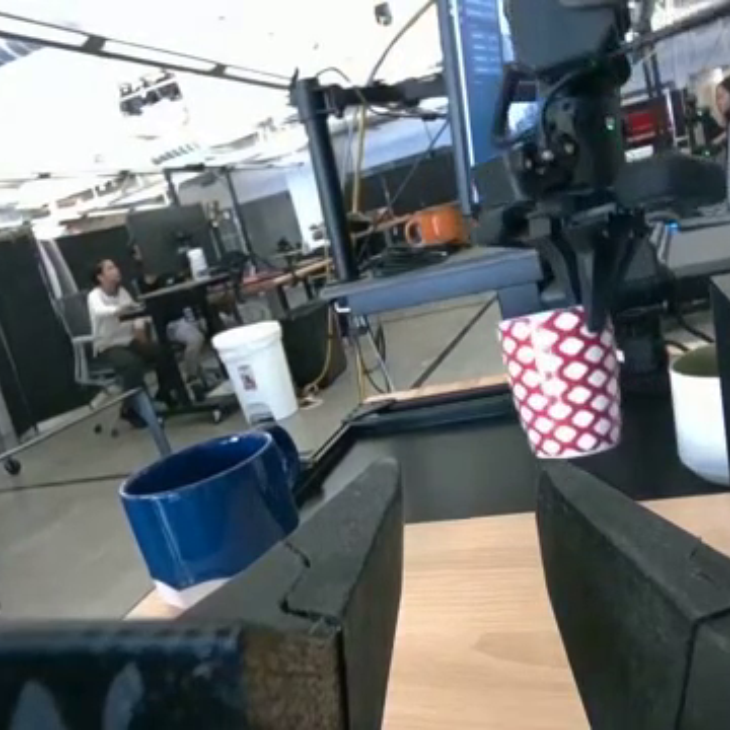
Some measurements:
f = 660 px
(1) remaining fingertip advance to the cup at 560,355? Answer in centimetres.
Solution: Roughly 33.9 cm ahead of the tips.
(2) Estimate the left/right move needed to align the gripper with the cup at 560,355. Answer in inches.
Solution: 3.7 in right, approximately.
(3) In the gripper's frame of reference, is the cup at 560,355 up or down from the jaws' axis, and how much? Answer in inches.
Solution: Shift 3.6 in down.
